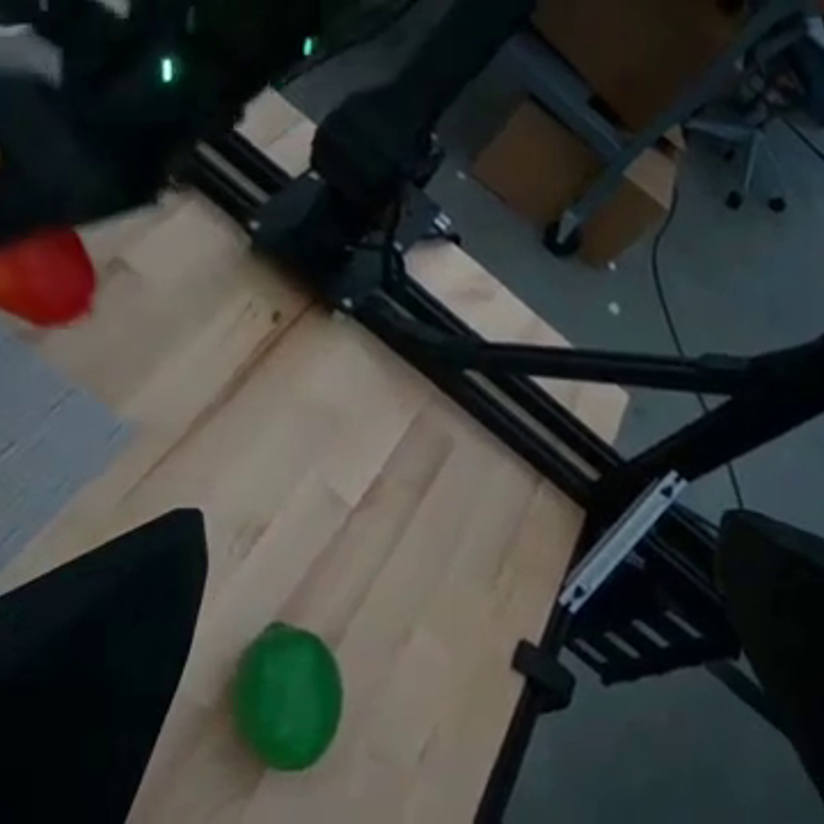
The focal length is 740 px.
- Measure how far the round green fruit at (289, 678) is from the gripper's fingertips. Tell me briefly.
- About 382 mm from the round green fruit at (289, 678).
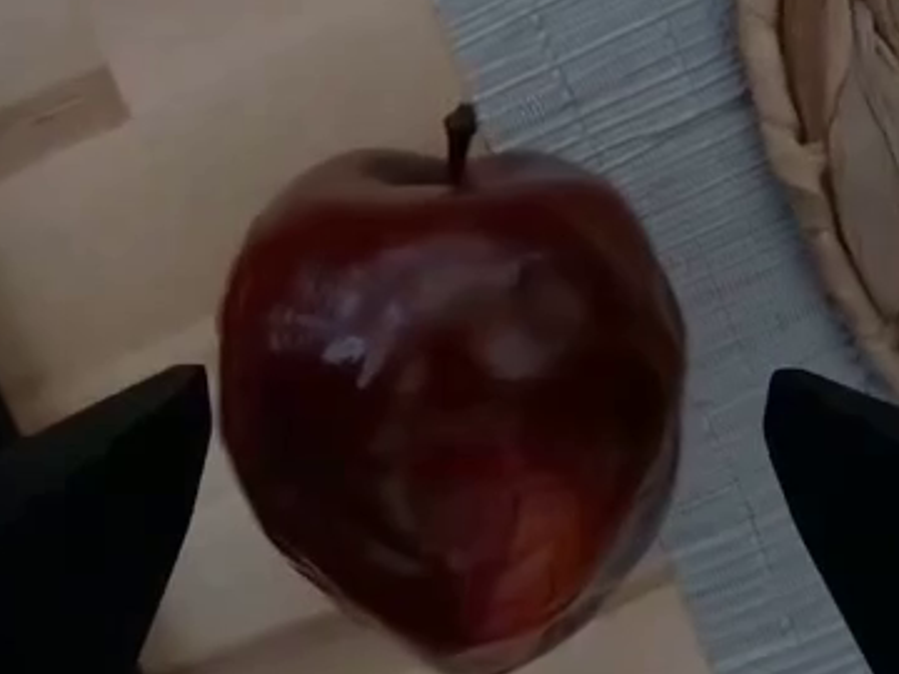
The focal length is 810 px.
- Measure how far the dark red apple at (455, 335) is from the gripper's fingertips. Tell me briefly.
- About 14 mm from the dark red apple at (455, 335).
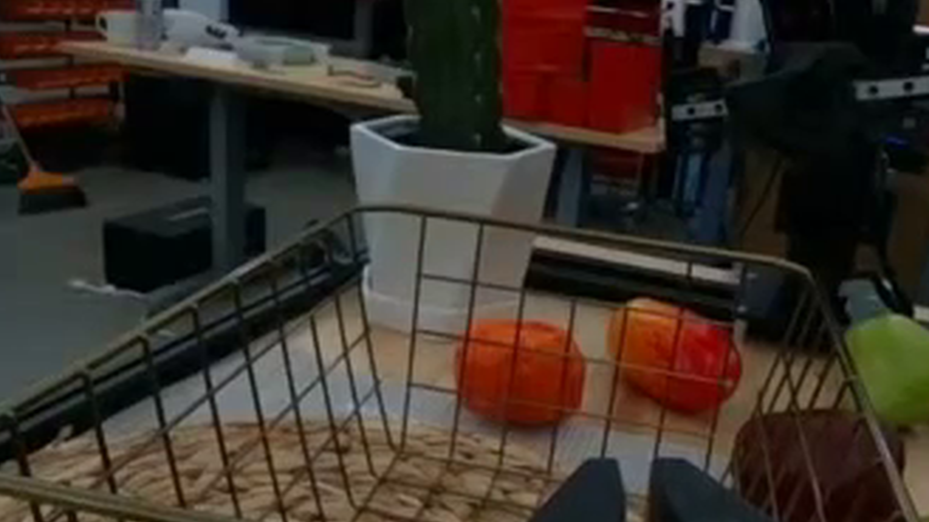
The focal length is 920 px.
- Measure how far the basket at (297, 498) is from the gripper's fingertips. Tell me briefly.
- About 345 mm from the basket at (297, 498).
